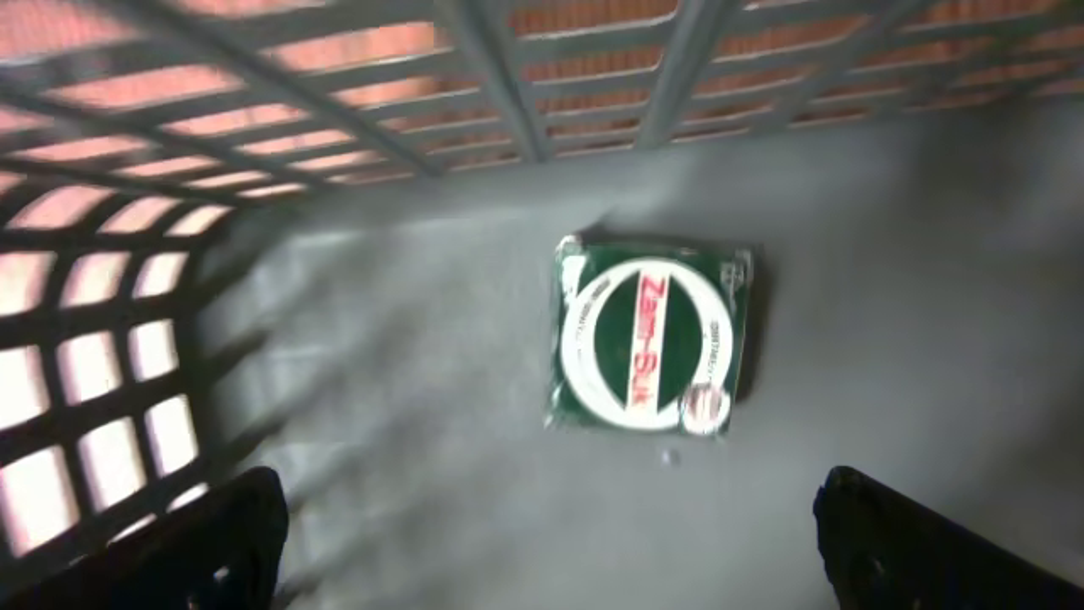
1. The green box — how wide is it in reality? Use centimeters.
I'd put it at 6.0 cm.
